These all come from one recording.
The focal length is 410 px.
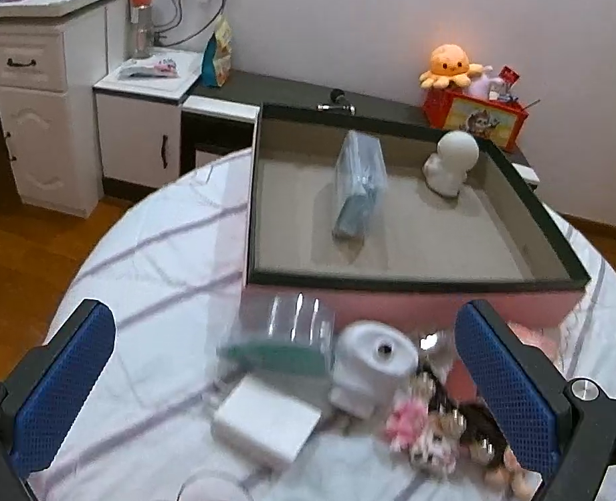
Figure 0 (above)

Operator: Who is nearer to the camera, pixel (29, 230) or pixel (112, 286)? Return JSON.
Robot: {"estimate": "pixel (112, 286)"}
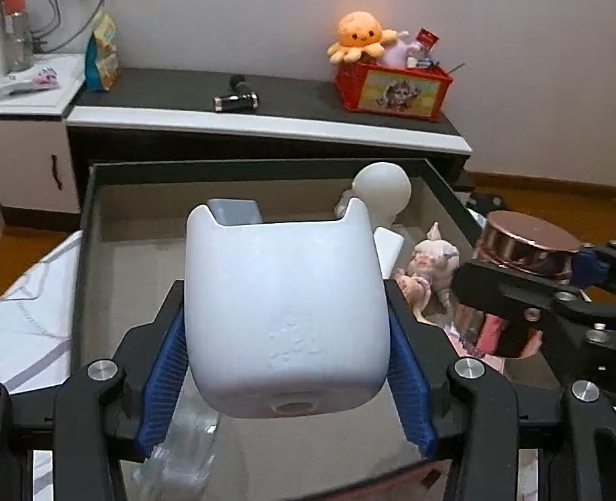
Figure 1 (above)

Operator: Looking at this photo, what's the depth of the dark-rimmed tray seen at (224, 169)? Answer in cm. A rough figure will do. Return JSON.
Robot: {"estimate_cm": 29}
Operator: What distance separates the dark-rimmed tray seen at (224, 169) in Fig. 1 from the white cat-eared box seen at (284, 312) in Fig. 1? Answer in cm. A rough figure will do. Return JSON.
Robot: {"estimate_cm": 22}
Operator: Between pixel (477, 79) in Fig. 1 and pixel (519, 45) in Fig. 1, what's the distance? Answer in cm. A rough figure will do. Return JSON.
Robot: {"estimate_cm": 23}
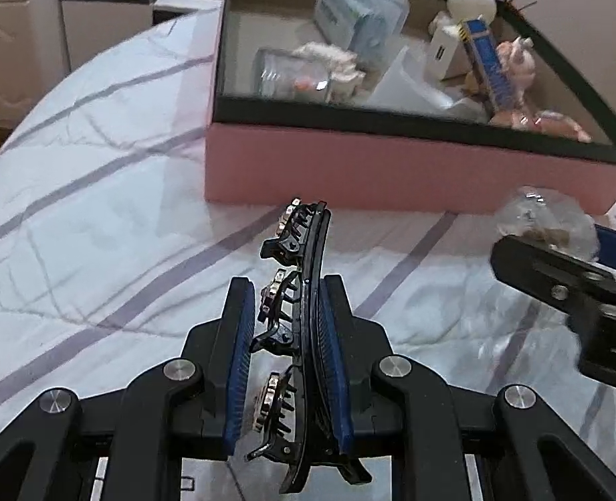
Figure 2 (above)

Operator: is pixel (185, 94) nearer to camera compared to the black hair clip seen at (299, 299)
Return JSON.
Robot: {"estimate": false}
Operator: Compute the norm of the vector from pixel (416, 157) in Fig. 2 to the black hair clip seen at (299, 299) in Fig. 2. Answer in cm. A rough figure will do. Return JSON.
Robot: {"estimate_cm": 9}
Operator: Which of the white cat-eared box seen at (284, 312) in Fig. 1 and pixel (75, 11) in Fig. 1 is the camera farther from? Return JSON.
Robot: {"estimate": "pixel (75, 11) in Fig. 1"}
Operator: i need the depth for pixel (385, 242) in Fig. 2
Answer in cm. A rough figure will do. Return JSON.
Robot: {"estimate_cm": 19}
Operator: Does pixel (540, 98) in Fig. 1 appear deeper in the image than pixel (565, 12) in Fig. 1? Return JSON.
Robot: {"estimate": true}
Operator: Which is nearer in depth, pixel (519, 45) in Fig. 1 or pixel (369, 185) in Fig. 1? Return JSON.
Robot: {"estimate": "pixel (369, 185) in Fig. 1"}
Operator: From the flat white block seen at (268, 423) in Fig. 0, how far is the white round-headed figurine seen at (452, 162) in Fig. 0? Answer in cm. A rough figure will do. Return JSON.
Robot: {"estimate_cm": 32}
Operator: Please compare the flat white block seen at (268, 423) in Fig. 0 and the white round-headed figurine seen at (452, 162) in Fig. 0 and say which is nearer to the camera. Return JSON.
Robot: {"estimate": "flat white block"}
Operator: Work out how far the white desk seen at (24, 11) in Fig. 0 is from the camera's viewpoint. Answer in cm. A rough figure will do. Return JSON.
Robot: {"estimate_cm": 74}
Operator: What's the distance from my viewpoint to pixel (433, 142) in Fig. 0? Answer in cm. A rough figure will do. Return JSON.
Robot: {"estimate_cm": 43}
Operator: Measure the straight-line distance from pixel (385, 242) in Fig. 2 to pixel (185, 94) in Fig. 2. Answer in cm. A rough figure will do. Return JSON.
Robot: {"estimate_cm": 14}
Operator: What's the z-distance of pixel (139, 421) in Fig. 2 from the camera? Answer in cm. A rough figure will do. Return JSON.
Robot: {"estimate_cm": 6}
